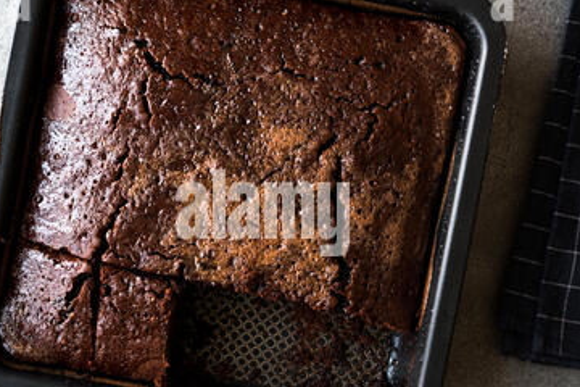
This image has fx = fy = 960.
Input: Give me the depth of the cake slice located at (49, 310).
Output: Looks like 47.6 centimetres.
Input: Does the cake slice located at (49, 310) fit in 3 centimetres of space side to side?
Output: No
